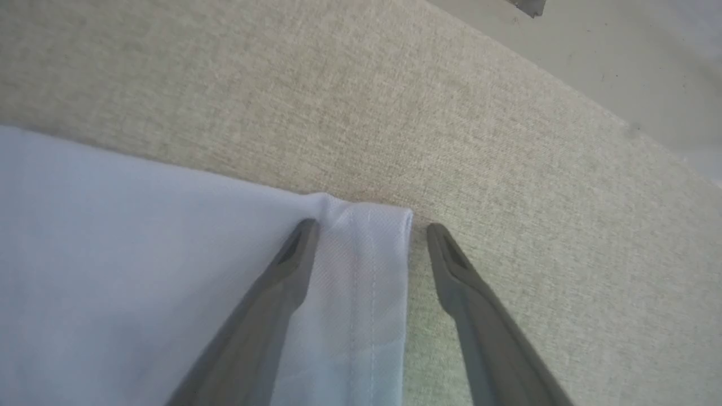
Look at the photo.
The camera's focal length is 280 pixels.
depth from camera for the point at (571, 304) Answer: Depth: 11.2 centimetres.
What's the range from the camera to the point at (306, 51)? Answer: I'd estimate 9.8 centimetres.
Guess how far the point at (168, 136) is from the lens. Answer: Its depth is about 9.6 centimetres.
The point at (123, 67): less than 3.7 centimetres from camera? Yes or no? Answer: No.
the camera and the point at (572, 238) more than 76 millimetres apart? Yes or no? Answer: Yes.
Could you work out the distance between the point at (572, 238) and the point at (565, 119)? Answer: I get 4.9 centimetres.
